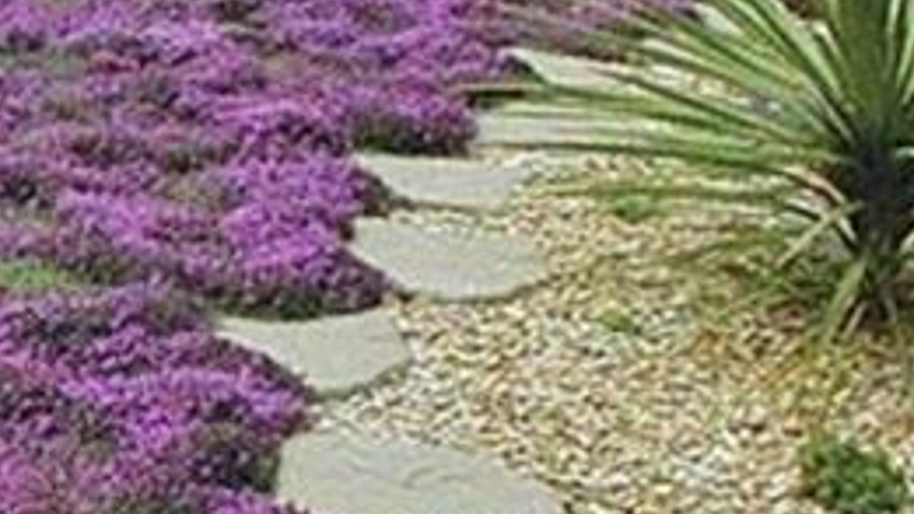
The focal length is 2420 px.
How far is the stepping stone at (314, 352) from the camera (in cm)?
364.8
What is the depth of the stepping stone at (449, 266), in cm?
407.4
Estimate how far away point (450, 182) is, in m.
4.500
